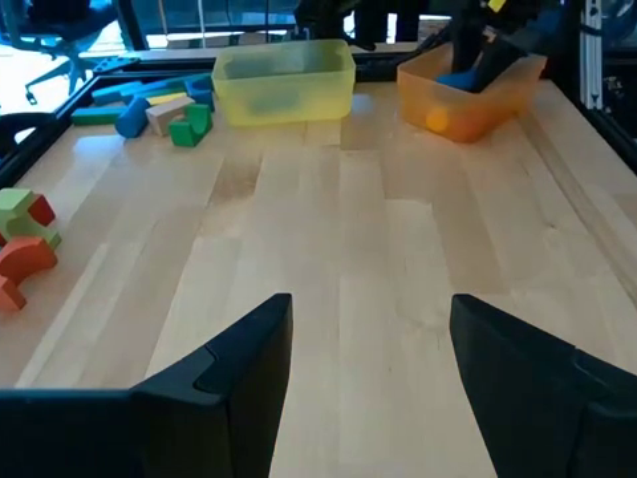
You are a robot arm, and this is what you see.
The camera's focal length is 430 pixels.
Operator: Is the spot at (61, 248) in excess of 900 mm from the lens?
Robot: Nope
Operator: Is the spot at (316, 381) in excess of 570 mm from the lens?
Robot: Nope
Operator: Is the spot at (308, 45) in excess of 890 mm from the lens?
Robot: Nope
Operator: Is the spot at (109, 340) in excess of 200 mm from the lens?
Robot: Yep
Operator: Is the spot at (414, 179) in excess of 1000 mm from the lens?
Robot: Nope
